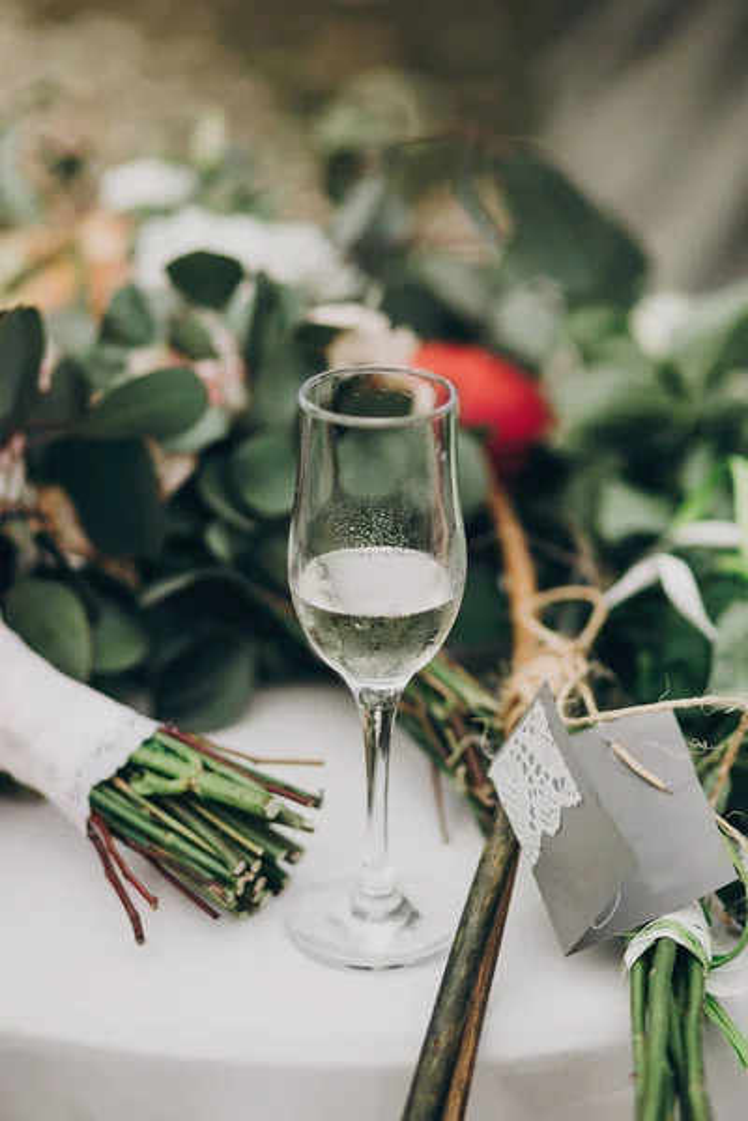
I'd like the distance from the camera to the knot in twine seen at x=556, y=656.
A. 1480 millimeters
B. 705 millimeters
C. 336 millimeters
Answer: B.
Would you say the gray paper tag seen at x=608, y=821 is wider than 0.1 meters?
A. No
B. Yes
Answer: A.
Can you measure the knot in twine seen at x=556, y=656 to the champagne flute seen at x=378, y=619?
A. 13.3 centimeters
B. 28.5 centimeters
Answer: A.
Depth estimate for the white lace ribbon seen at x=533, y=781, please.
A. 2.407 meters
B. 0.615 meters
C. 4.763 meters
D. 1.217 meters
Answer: B.
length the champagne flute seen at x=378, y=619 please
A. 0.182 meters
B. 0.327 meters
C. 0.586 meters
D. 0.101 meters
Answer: A.
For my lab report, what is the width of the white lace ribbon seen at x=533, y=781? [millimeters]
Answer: 24 millimeters
